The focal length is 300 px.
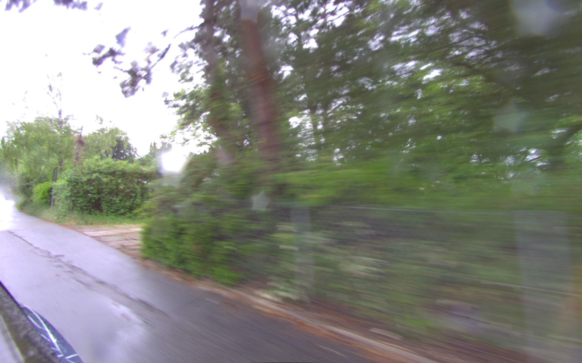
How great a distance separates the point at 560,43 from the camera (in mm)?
1885

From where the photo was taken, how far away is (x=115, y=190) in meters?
14.4

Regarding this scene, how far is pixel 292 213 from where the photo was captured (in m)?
4.10

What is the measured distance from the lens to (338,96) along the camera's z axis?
92.6 inches

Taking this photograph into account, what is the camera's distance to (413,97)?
8.48 ft

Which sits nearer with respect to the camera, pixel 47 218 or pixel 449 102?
pixel 449 102

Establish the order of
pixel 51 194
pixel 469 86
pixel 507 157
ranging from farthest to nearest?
1. pixel 51 194
2. pixel 469 86
3. pixel 507 157

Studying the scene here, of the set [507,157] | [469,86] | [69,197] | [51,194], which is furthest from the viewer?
[51,194]

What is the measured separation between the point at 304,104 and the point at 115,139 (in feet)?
72.2

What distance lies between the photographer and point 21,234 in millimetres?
10073

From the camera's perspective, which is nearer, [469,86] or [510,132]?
[510,132]

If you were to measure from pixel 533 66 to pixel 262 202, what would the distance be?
129 inches

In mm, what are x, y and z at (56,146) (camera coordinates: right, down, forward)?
(-13782, -1990, 18129)

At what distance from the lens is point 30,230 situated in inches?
435

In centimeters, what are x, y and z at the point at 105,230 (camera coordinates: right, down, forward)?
(-665, 178, 1112)

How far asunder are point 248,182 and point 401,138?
2.33 m

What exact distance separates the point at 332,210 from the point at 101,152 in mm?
24081

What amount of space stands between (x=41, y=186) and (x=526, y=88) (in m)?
25.0

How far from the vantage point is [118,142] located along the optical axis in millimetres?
21712

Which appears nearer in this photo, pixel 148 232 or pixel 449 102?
pixel 449 102

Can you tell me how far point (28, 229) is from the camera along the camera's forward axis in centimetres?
1170

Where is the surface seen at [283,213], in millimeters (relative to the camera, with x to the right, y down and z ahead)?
(-41, 429, 4089)

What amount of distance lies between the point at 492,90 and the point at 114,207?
15.2m
